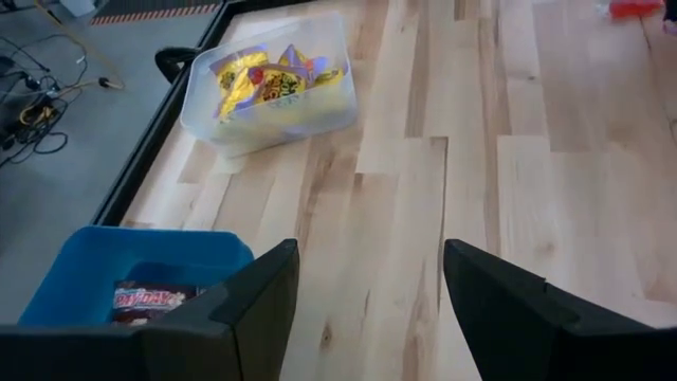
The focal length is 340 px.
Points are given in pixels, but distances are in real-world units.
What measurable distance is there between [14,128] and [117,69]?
78.2 centimetres

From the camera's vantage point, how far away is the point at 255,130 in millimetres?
366

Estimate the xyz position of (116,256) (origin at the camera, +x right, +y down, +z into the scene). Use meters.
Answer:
(-0.224, 0.063, 0.338)

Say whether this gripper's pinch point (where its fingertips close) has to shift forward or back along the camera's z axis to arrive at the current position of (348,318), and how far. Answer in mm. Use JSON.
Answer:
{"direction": "forward", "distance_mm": 161}

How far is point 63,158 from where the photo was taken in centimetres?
208.6

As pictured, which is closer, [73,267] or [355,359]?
[355,359]

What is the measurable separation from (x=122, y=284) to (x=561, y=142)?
0.420 meters

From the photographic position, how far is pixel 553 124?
12.18 inches

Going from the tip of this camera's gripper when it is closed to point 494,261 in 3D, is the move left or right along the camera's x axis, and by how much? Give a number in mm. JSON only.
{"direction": "right", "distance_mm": 29}

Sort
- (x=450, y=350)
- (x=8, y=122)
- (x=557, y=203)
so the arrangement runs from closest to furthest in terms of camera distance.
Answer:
(x=450, y=350) < (x=557, y=203) < (x=8, y=122)

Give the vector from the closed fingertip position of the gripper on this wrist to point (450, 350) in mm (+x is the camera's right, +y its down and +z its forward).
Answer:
(66, 92, 131)

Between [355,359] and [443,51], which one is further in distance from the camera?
[443,51]

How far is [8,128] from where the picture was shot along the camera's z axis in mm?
2318

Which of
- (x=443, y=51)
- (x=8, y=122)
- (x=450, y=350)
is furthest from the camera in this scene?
(x=8, y=122)

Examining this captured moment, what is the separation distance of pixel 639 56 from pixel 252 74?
377 millimetres

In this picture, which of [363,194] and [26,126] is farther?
[26,126]

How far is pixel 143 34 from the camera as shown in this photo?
105.45 inches

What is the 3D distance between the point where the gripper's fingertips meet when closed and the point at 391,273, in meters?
0.179

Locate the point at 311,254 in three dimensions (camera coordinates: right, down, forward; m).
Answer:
(-0.027, 0.055, 0.309)

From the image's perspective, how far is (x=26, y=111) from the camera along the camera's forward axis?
2.362 m

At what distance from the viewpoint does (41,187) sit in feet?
6.501

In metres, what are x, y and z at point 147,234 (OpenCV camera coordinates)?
(-0.166, 0.035, 0.292)

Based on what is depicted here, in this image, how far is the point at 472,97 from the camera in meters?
0.351

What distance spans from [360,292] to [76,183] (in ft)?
7.343

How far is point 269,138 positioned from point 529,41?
303 mm

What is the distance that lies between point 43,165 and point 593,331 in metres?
2.788

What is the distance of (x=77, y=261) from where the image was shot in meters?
0.313
